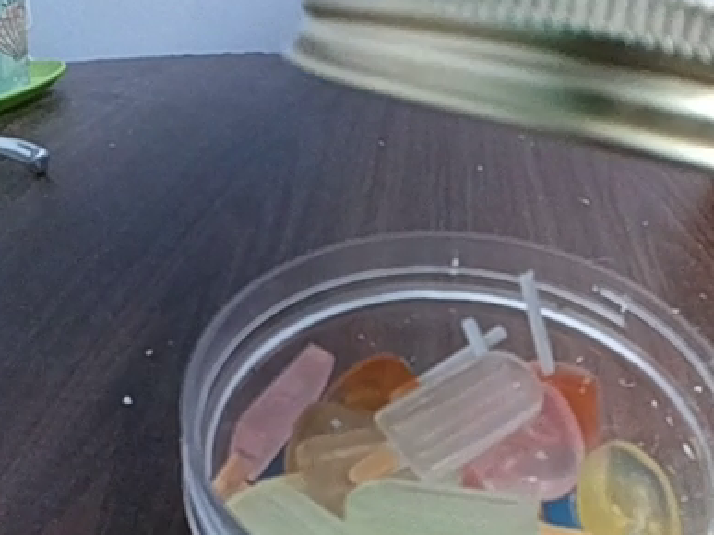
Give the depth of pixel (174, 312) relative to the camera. 0.206 meters
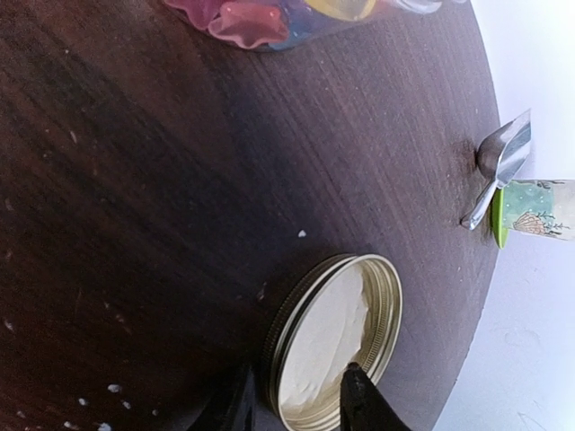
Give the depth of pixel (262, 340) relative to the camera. 0.098 meters
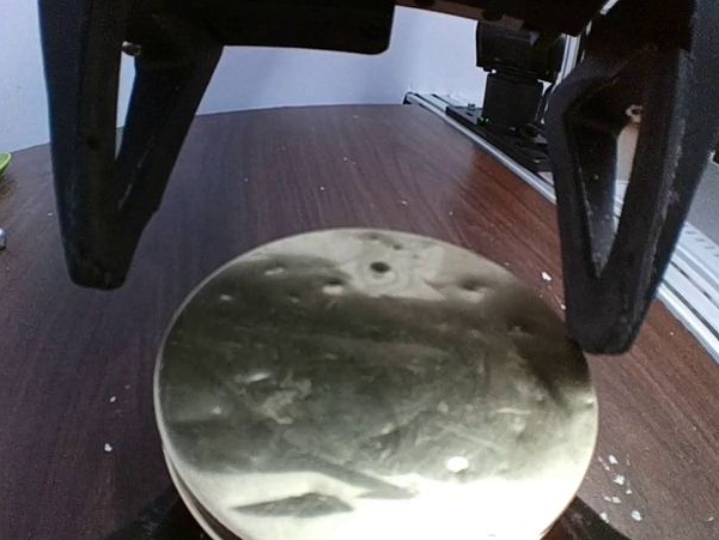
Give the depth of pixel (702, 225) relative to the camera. 0.276 meters
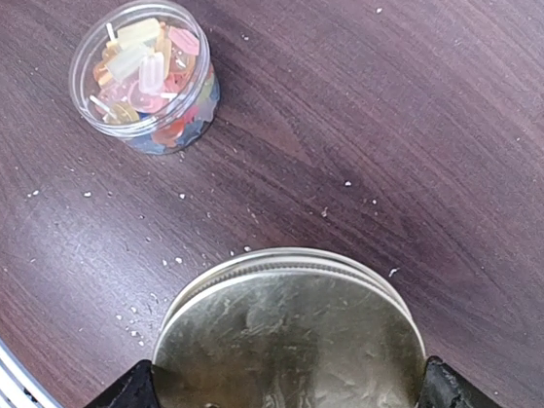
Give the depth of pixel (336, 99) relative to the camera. 0.221 meters
